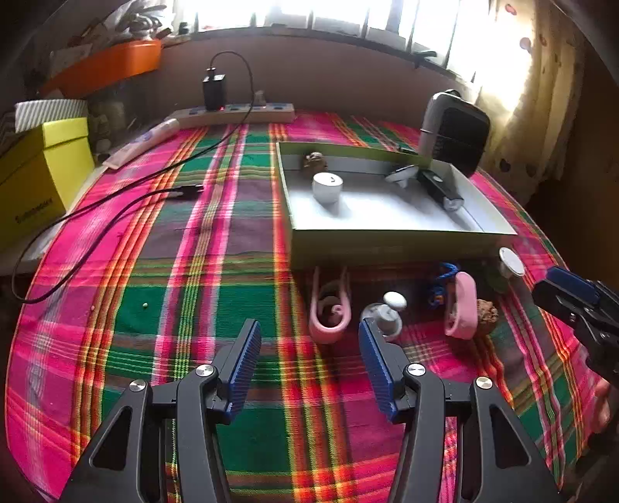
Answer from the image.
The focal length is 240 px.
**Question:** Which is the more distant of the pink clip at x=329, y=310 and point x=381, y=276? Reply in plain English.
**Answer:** My answer is point x=381, y=276.

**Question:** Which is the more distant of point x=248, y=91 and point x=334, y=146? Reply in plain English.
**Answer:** My answer is point x=248, y=91.

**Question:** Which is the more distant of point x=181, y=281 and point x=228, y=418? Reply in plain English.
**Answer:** My answer is point x=181, y=281.

